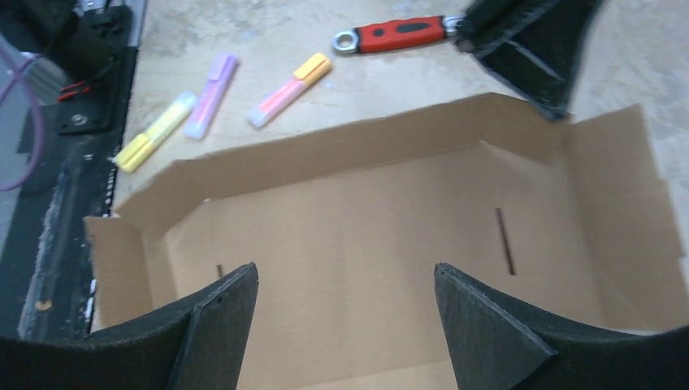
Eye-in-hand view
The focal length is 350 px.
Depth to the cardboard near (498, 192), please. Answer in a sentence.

It's 0.348 meters away.

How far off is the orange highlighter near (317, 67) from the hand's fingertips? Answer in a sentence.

That's about 0.324 meters.

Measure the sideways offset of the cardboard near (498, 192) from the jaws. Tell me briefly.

From here, 0.148 meters to the right.

